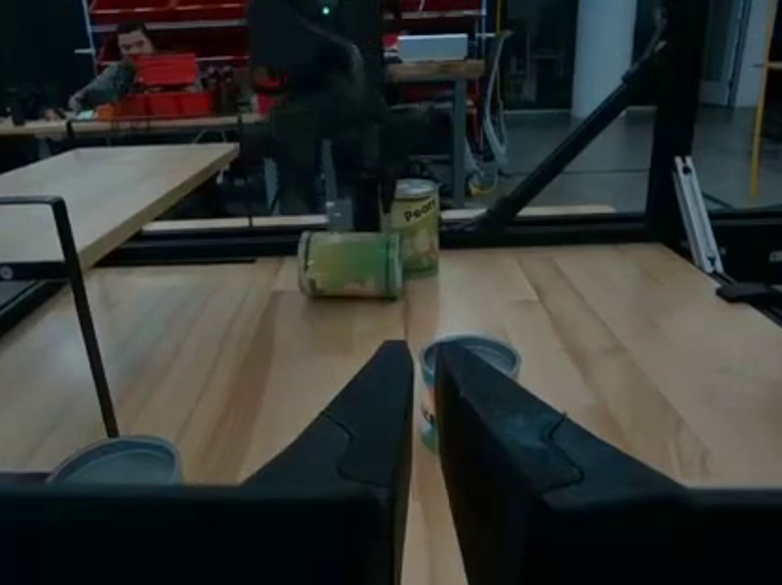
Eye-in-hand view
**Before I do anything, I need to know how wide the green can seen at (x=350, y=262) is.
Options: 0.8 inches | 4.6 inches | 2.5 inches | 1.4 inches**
2.5 inches

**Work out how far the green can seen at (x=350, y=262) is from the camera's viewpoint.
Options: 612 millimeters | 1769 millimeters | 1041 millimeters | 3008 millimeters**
612 millimeters

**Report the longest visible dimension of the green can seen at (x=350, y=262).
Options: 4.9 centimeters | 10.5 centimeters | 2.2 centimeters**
10.5 centimeters

